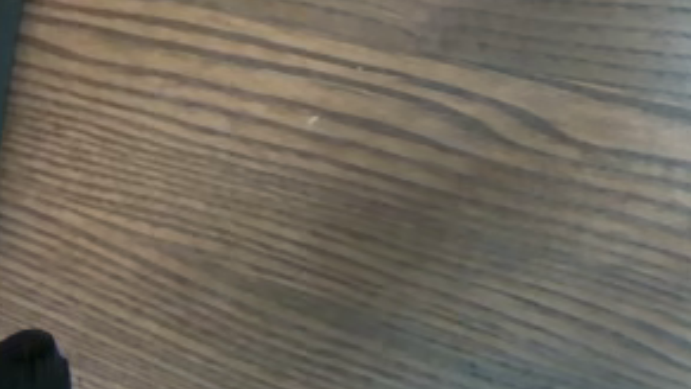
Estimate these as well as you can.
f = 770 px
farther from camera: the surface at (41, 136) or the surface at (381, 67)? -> The surface at (41, 136) sits farther back.
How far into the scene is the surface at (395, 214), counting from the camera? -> Roughly 21.0 cm from the viewpoint.
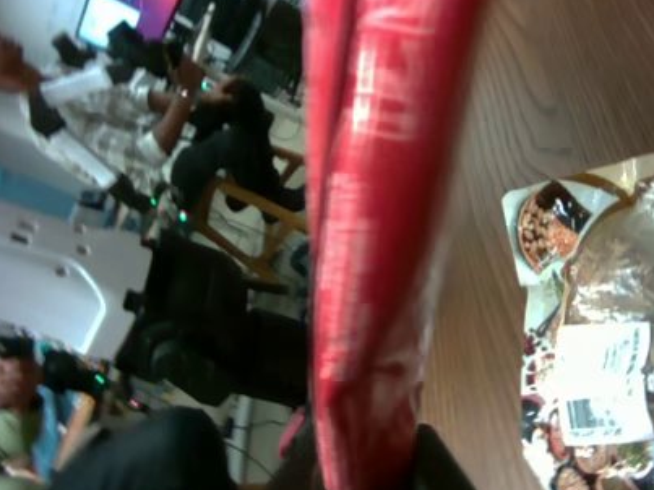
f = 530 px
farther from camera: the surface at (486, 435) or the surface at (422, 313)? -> The surface at (486, 435) sits farther back.
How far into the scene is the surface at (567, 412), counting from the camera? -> Roughly 20.3 cm from the viewpoint.
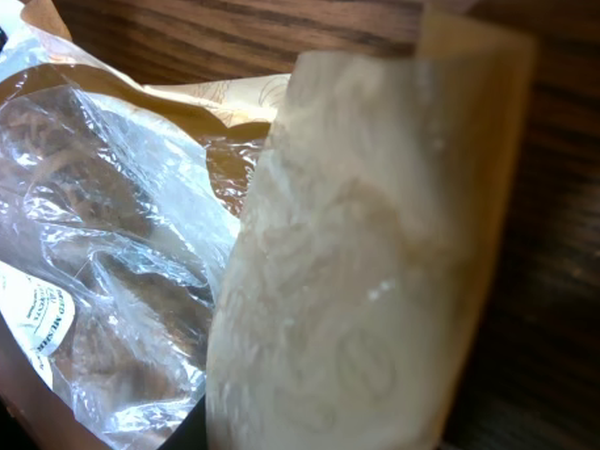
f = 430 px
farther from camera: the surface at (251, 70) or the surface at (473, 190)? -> The surface at (251, 70) sits farther back.
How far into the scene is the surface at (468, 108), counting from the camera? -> Roughly 6.3 cm from the viewpoint.
